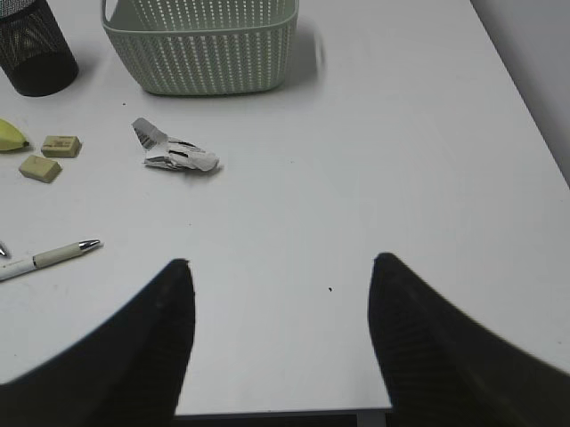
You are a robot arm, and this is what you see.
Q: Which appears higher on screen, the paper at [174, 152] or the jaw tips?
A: The paper at [174, 152].
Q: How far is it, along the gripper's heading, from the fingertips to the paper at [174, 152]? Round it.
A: About 32 centimetres.
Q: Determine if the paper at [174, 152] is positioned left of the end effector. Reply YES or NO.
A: YES.
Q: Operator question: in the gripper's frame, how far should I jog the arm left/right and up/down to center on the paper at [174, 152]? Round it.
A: 10 centimetres left / 7 centimetres down.
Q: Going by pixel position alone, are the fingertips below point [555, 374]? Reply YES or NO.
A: NO.
